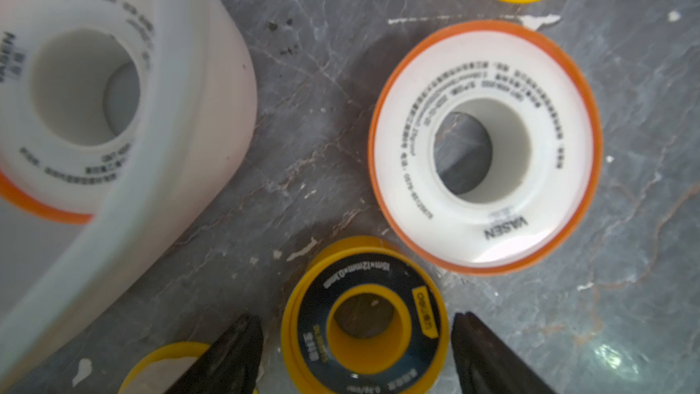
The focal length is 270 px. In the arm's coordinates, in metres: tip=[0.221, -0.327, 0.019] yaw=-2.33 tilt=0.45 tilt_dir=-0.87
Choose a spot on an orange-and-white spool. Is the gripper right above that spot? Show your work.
Orange-and-white spool: pixel (484, 148)
Where the gripper would land: (354, 307)
Offset right in the image ≈ 0.051 m
Offset up in the image ≈ 0.059 m
Image right, in the arm's axes = (cos(yaw), sin(yaw)) = (cos(-2.33), sin(-2.33)) = (-0.688, -0.725)
Image up, in the arm's axes = (-sin(yaw), cos(yaw)) = (0.725, -0.688)
Move = offset right * image right + offset up * image up = 0.051 * (-0.688, -0.725) + 0.059 * (0.725, -0.688) = (0.008, -0.078) m
Goal = tip + move = (0.221, -0.327) + (0.008, -0.078) = (0.229, -0.405) m
Length of the move = sqrt(0.008^2 + (-0.078)^2) = 0.078 m
Lined up (within 0.02 m)? 0.078 >= 0.02, so no
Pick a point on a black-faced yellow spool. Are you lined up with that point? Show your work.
Black-faced yellow spool: pixel (364, 328)
Where the gripper would land: (354, 307)
Offset right in the image ≈ 0.004 m
Offset up in the image ≈ -0.009 m
Image right, in the arm's axes = (cos(yaw), sin(yaw)) = (cos(-2.33), sin(-2.33)) = (-0.688, -0.725)
Image up, in the arm's axes = (-sin(yaw), cos(yaw)) = (0.725, -0.688)
Move = offset right * image right + offset up * image up = 0.004 * (-0.688, -0.725) + (-0.009) * (0.725, -0.688) = (-0.009, 0.003) m
Goal = tip + move = (0.221, -0.327) + (-0.009, 0.003) = (0.212, -0.324) m
Length of the move = sqrt((-0.009)^2 + 0.003^2) = 0.009 m
Lined up (within 0.02 m)? 0.009 < 0.02, so yes
